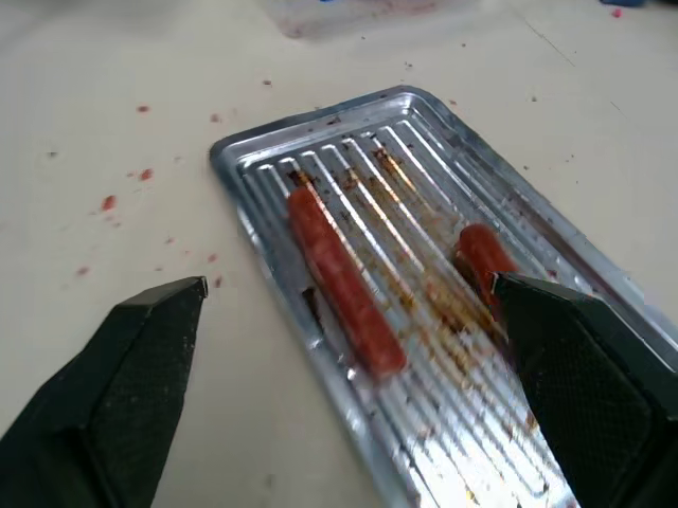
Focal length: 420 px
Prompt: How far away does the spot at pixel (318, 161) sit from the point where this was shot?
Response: Along the camera's viewing axis, the spot at pixel (318, 161) is 241 mm out.

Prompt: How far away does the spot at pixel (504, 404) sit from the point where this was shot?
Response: Along the camera's viewing axis, the spot at pixel (504, 404) is 174 mm out.

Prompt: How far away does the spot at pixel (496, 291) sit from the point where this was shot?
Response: Along the camera's viewing axis, the spot at pixel (496, 291) is 101 mm out.

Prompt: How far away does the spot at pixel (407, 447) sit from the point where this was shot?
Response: Along the camera's viewing axis, the spot at pixel (407, 447) is 163 mm out.

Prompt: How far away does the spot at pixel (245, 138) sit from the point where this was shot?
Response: Along the camera's viewing axis, the spot at pixel (245, 138) is 233 mm out.

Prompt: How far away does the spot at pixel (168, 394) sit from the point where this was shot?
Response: Along the camera's viewing axis, the spot at pixel (168, 394) is 77 mm out.

